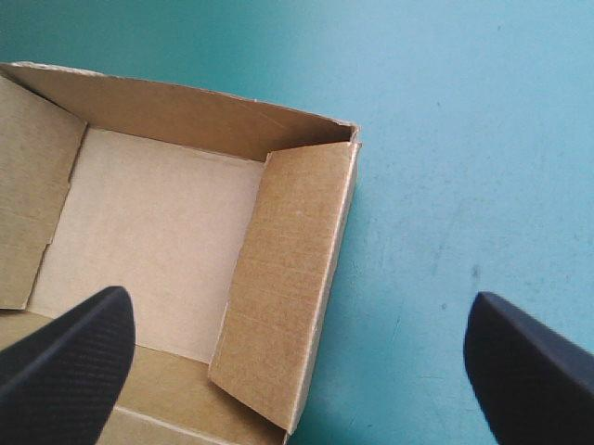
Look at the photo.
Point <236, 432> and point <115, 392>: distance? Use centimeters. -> 16.9 centimetres.
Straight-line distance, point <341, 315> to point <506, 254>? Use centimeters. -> 14.1 centimetres.
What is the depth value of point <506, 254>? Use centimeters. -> 36.9 centimetres.
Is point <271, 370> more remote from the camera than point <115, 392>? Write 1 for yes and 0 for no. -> 1
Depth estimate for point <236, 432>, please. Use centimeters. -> 26.0 centimetres.
